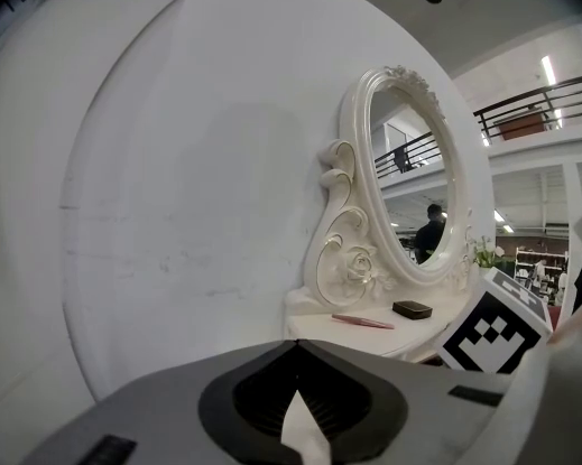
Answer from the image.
Input: What's the distance to the white wall seen at (159, 189) from the camera position, in centimeters?
Output: roughly 25 cm
Input: Where along the depth axis is pixel (164, 168), counting from the camera, in centimeters?
Output: roughly 25 cm
Input: Taking depth into account, what's the distance between pixel (196, 253) and the white wall seen at (159, 189), in centimeters?
Output: roughly 13 cm
Input: Is pixel (326, 158) nearer to the camera than pixel (196, 253), or the other way round?
Output: pixel (196, 253)
